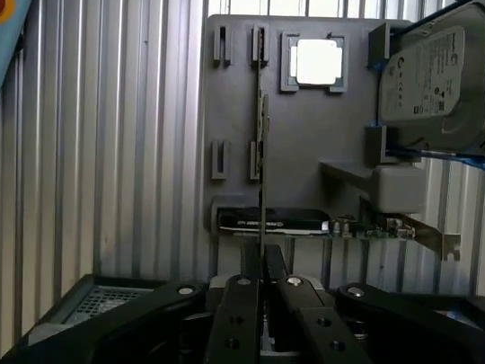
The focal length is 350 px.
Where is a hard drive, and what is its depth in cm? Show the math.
Position in the image: (448, 84)
Opposite edges: (448, 9), (448, 154)
Span in pixels = 154 - 9 = 145 px
Real span ~ 10.3 cm
Distance = focal length * real span / span in pixels = 350 * 10.3 / 145 = 24.9 cm
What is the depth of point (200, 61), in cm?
35.5
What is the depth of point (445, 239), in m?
0.240
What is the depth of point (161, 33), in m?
0.353
